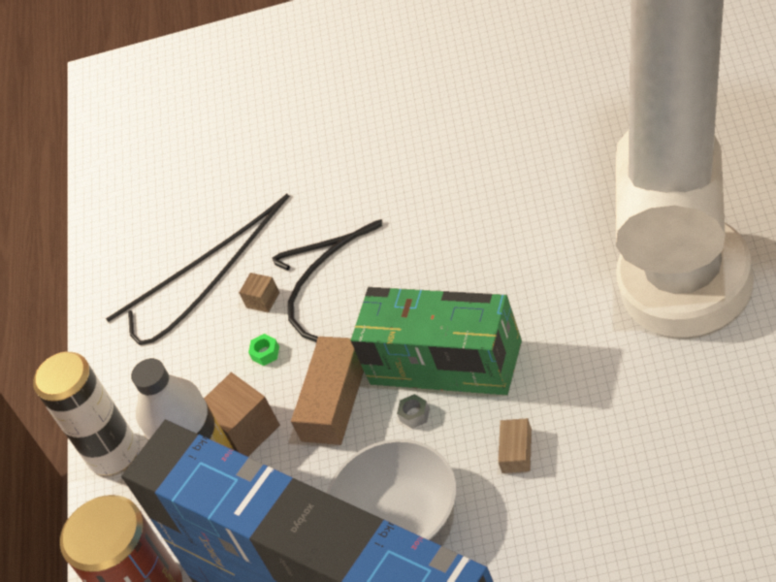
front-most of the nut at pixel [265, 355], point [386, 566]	point [386, 566]
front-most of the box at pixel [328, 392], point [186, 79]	box at pixel [328, 392]
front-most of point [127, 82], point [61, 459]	point [127, 82]
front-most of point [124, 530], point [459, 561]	point [459, 561]
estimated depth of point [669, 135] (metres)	1.46
